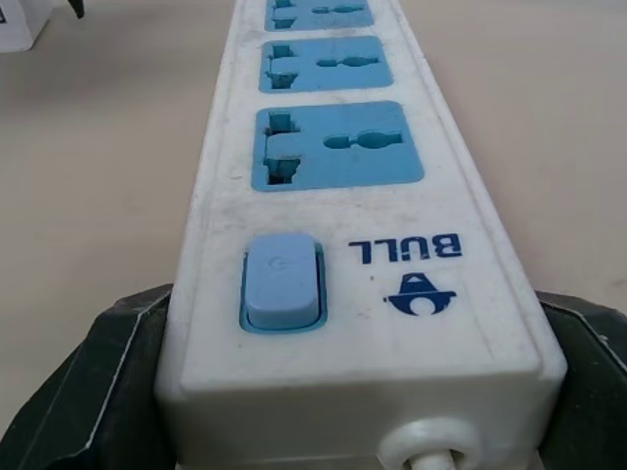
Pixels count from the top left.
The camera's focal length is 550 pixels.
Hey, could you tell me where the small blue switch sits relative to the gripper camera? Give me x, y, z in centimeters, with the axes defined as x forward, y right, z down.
(7.7, -0.3, 0.6)
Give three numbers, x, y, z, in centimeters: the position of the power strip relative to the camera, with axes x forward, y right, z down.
(7.6, 0.8, 1.1)
